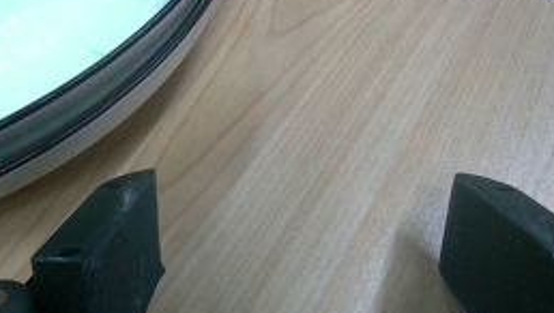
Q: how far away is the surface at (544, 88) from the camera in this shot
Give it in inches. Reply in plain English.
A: Somewhere near 5.2 inches.
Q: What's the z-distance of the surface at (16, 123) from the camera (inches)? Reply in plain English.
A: Approximately 2.9 inches.
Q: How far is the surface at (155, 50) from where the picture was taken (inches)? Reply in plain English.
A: I'd say 3.6 inches.
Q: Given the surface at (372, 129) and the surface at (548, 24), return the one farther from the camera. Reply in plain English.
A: Farther: the surface at (548, 24)
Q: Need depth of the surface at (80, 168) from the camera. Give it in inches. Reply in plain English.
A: Somewhere near 4.5 inches.
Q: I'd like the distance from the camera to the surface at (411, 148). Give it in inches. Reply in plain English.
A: Its depth is about 4.8 inches.
